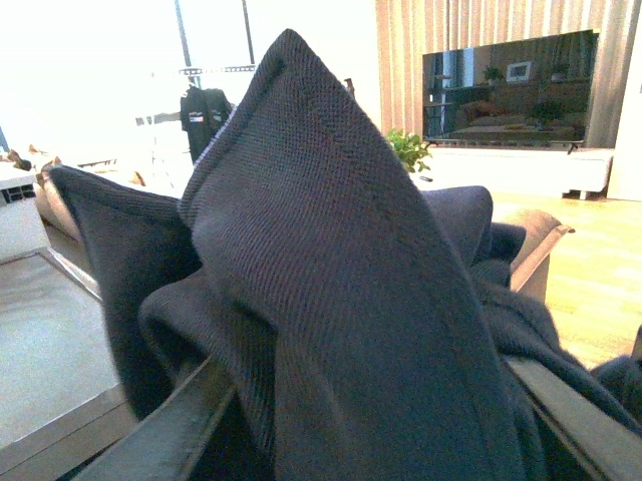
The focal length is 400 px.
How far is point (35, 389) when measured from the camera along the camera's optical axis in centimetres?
31.2

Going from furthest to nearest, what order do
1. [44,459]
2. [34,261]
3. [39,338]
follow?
[34,261] → [39,338] → [44,459]

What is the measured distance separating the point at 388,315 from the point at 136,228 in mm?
61

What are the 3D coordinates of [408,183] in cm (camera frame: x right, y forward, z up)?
(1.4, 6.3, 1.0)

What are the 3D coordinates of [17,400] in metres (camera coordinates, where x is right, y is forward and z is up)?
(-0.232, 0.303, -0.118)

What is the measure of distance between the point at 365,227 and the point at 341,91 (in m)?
0.023

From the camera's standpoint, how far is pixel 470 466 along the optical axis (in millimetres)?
60

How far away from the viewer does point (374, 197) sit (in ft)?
0.208

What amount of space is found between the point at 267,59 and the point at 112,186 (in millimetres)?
45

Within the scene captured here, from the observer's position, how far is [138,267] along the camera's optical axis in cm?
9.2

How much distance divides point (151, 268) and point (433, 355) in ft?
0.215

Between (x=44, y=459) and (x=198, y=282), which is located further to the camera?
(x=44, y=459)

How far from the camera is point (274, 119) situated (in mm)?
70

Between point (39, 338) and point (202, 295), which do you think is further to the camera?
point (39, 338)

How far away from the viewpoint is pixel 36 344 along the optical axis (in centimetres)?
37.3

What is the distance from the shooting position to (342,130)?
65 millimetres

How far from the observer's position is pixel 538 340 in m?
0.087

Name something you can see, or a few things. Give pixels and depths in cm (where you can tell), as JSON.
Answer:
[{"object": "clothes", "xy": [331, 291], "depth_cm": 6.3}, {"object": "television", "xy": [513, 86]}]
